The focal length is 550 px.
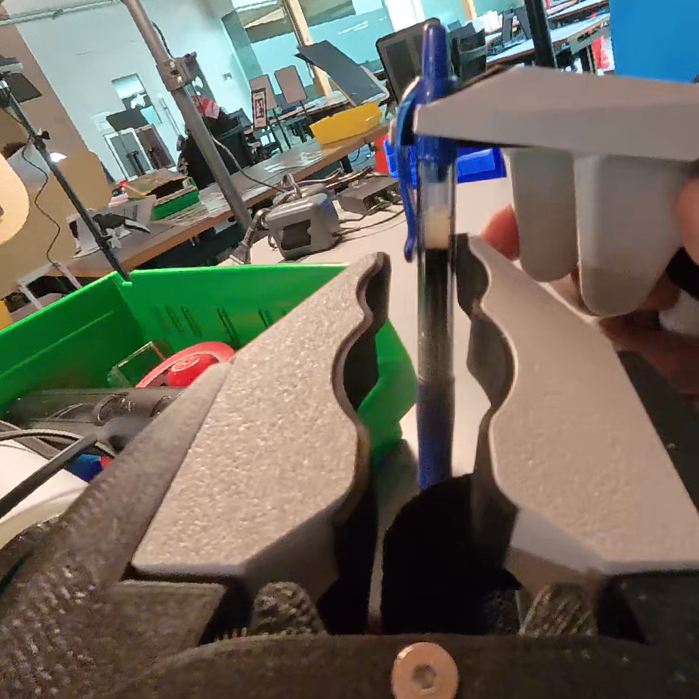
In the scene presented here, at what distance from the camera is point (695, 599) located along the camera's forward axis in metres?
0.057

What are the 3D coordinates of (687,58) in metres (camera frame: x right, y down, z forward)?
(0.465, -0.402, 0.662)

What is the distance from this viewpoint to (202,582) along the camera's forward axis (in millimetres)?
68

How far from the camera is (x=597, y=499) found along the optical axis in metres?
0.068

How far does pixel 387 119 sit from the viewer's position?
2715 millimetres

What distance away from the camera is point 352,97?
283.1 cm

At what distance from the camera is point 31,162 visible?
1.589m

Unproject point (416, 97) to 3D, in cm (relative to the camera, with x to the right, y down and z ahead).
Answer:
(1.6, -5.9, 12.2)

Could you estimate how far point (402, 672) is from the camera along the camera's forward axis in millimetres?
54

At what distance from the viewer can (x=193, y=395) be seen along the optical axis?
0.305ft

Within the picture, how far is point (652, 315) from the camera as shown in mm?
172
